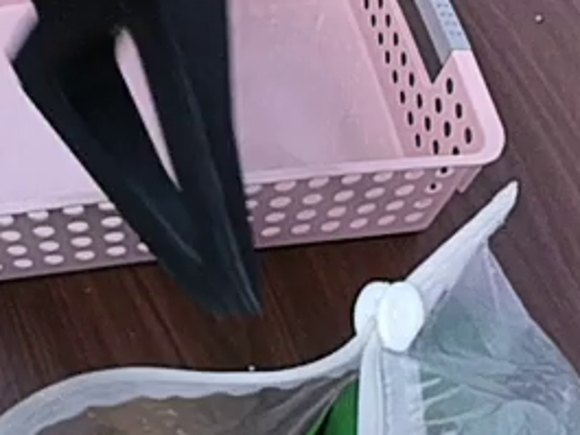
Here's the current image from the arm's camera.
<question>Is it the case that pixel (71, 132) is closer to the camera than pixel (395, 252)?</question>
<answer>yes</answer>
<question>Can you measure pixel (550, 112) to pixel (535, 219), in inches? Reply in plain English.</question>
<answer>My estimate is 3.3 inches.</answer>
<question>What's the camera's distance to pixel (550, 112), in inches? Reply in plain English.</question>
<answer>It's about 18.0 inches away.</answer>
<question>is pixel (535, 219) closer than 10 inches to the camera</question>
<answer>no</answer>
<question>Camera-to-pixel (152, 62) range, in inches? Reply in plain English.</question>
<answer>Depth: 4.9 inches.</answer>
